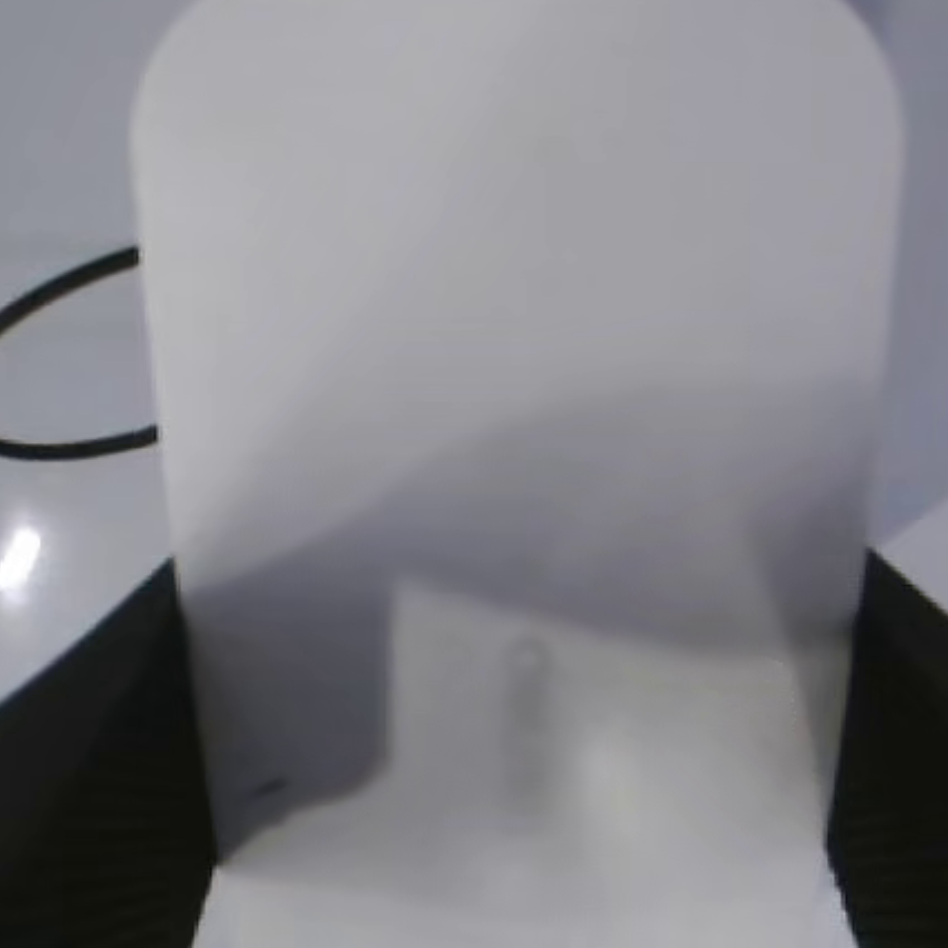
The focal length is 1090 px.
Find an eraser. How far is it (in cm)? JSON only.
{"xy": [516, 324], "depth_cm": 8.8}
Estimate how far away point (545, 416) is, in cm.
9.0
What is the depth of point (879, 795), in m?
0.095
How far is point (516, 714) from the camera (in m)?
0.099
